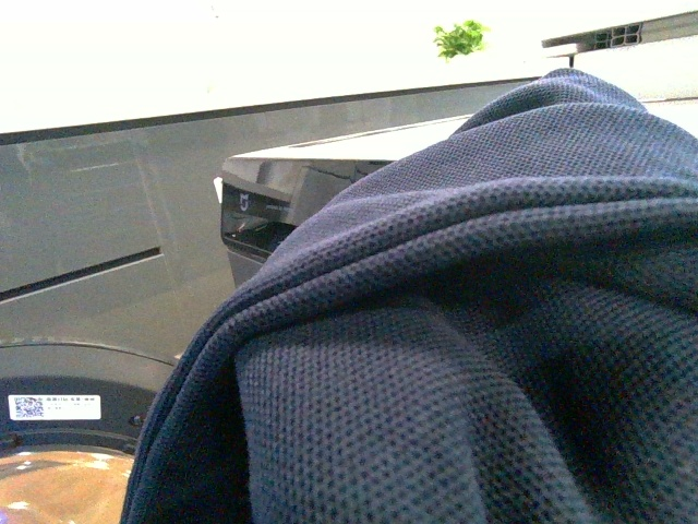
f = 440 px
Q: distance between the spot at <421, 157> and the spot at <385, 176> (cm)? Leave out the unit.
0.8
Q: distance between the spot at <532, 123> and the spot at <235, 174> (cm)? Leave out the unit.
38.4
Q: distance between the spot at <76, 389> and the spot at <356, 240> (cm)? Leave out the unit.
42.1
Could you estimate how much farther the spot at <76, 389> is from the camera than the spot at <385, 176> (cm)? Leave out the unit.
29.9
What's the range from the camera to the spot at <378, 175> (cm)? Leave out the unit.
8.7
What's the camera's distance to the spot at <235, 174> (cm)? Leave out the unit.
42.6
Work out how far the spot at <356, 240> is from the camera's viewpoint. Give it in cm. Leave out the unit.
6.2
What distance separates the spot at <532, 123> from the camera (cm)? Leave out the unit.
7.6
